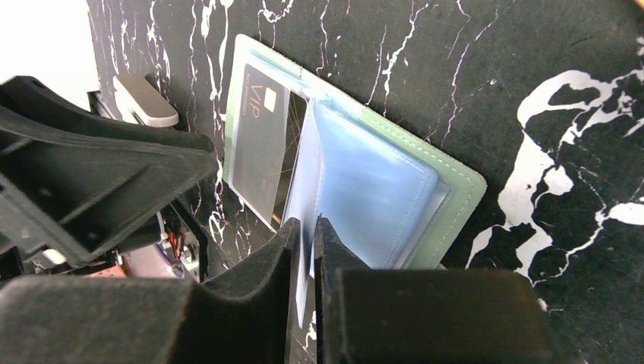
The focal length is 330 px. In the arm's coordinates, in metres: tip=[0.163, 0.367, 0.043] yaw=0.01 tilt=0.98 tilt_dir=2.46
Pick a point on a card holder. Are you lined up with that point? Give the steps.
Card holder: pixel (456, 197)
Going straight down, the gripper lands at: (347, 208)
Gap right in the picture ≈ 0.057 m
Gap up in the picture ≈ 0.022 m
Picture right, in the arm's axes = (cos(yaw), sin(yaw)) = (cos(0.01), sin(0.01)) = (1.000, 0.010)
Picture up, in the arm's axes = (-sin(yaw), cos(yaw)) = (-0.010, 1.000)
Move = gap right × picture right + gap up × picture up = 0.057 × (1.000, 0.010) + 0.022 × (-0.010, 1.000) = (0.057, 0.023) m
New position = tip + move = (0.163, 0.367) + (0.057, 0.023) = (0.220, 0.390) m
Length of the move = √(0.057² + 0.023²) = 0.061 m
Lined up (within 0.02 m)? 0.061 ≥ 0.02, so no
